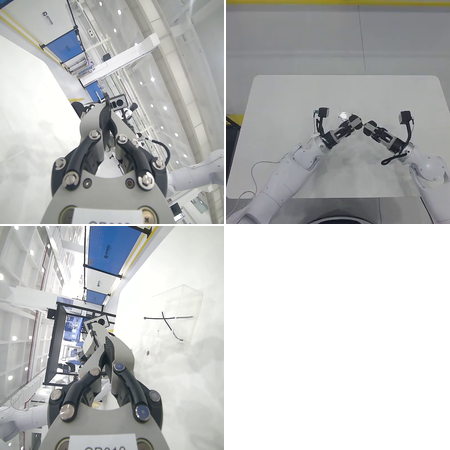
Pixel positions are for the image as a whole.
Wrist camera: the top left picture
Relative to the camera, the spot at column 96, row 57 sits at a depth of 5.22 metres.
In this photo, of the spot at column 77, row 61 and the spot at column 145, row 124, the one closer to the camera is the spot at column 77, row 61.
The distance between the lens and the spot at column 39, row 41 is 2.29 metres.
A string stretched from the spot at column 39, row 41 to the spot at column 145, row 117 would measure 5.66 metres.
